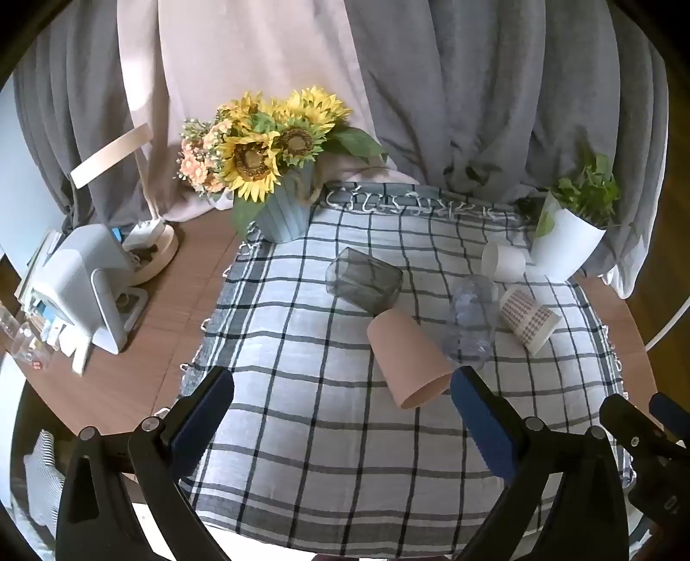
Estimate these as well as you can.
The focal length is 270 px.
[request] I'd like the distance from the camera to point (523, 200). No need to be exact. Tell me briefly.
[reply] Point (523, 200) appears at a camera distance of 19 in.
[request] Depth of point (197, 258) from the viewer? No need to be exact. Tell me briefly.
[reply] Point (197, 258) appears at a camera distance of 19 in.
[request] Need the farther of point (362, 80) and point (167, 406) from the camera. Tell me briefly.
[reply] Of point (362, 80) and point (167, 406), the camera is farther from point (362, 80).
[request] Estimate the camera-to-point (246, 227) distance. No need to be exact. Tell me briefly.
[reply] The camera is separated from point (246, 227) by 13 in.
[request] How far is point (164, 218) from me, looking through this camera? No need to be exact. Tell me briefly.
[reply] Along the camera's viewing axis, point (164, 218) is 23 in out.
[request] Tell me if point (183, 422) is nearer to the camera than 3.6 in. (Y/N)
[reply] Y
